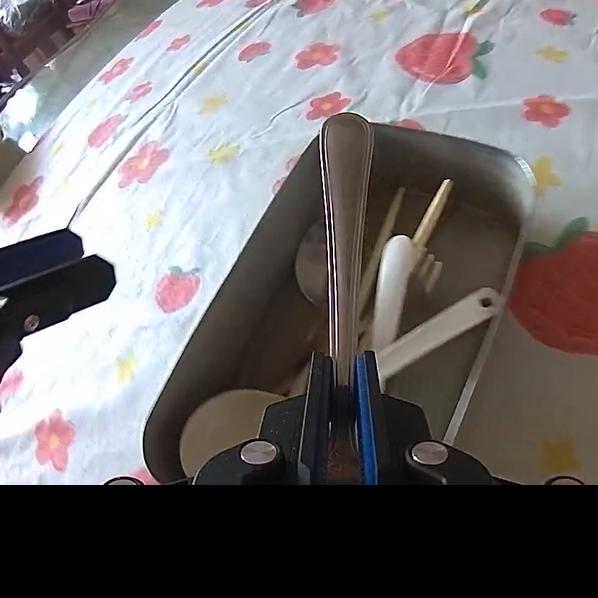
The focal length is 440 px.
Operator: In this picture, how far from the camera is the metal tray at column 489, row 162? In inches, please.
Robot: 8.0 inches.
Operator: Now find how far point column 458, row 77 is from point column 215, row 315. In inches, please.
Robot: 10.0 inches.
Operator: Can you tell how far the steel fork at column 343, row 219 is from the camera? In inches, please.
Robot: 5.5 inches.
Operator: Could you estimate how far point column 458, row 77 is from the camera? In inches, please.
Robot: 12.3 inches.
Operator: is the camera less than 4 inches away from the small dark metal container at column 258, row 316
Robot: No.
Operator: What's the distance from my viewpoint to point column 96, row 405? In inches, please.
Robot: 10.1 inches.
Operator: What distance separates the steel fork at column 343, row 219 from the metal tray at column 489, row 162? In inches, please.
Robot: 4.3 inches.
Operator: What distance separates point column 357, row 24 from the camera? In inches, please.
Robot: 15.7 inches.
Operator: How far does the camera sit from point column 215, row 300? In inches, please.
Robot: 7.9 inches.
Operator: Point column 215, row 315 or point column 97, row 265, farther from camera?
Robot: Point column 215, row 315.
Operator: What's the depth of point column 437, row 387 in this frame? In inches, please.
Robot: 7.8 inches.
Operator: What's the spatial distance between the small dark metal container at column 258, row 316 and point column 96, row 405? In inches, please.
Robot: 5.2 inches.
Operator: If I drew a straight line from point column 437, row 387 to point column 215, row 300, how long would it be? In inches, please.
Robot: 4.5 inches.
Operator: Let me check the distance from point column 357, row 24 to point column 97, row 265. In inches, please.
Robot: 14.1 inches.
